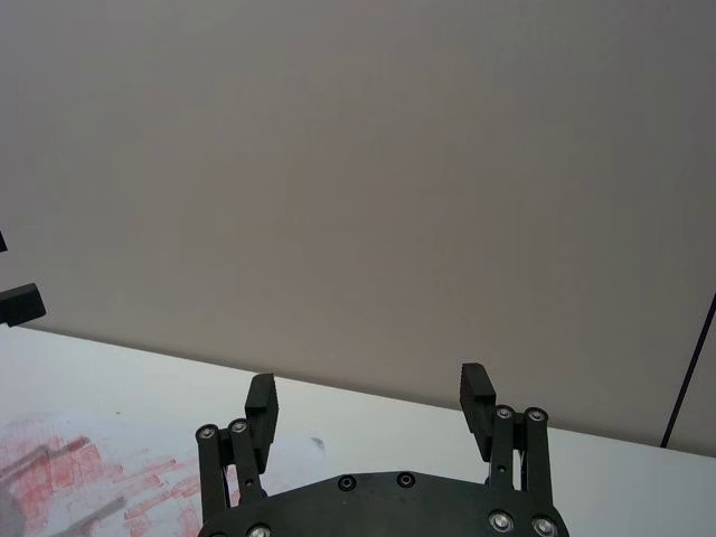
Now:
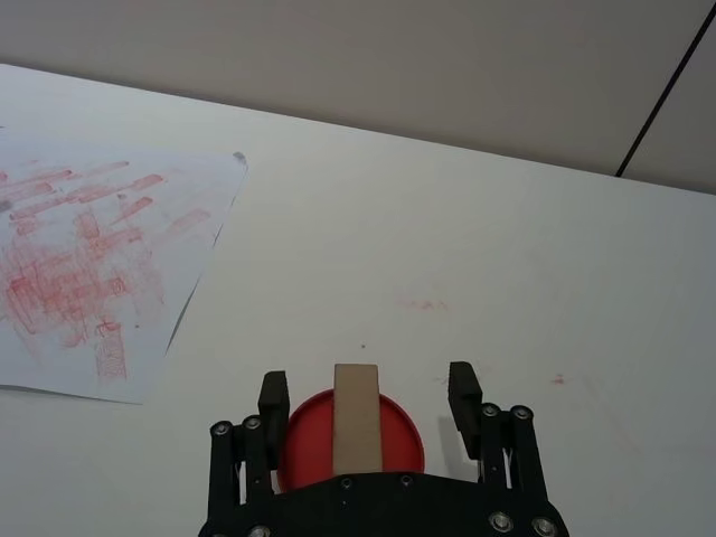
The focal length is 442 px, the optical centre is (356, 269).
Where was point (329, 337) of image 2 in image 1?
out of view
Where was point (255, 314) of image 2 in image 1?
out of view
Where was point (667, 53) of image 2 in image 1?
[677, 351]
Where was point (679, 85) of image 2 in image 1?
[696, 374]
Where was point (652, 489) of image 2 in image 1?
out of view
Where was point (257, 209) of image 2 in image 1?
hidden
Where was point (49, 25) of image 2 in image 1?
[166, 322]
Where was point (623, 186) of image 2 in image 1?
[673, 457]
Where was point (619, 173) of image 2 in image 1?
[664, 442]
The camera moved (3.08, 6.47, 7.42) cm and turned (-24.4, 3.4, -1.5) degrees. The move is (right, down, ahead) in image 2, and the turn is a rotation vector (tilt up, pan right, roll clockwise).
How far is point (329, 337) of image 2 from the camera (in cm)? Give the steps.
Same point in image 1: out of view, so can't triangulate
Depth ~ 24.4 cm
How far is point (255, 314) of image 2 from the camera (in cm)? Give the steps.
Same point in image 1: out of view, so can't triangulate
Depth ~ 25.0 cm
